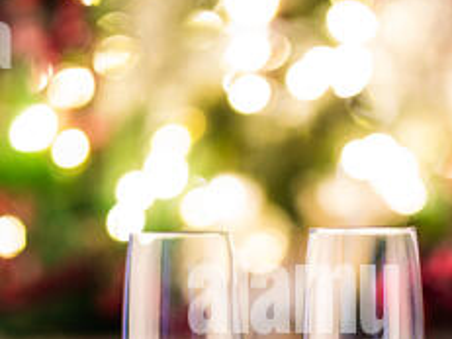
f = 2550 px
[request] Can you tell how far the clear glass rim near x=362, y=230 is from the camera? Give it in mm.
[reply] Somewhere near 1123 millimeters.
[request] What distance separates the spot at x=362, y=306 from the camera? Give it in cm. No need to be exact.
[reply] The depth is 112 centimeters.
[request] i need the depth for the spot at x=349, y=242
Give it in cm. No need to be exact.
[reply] Looks like 112 centimeters.
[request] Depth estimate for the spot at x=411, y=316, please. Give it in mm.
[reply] Roughly 1130 millimeters.
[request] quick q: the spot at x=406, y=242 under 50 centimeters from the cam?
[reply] No
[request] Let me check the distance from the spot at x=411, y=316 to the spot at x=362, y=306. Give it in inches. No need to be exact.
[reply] Around 1 inch.
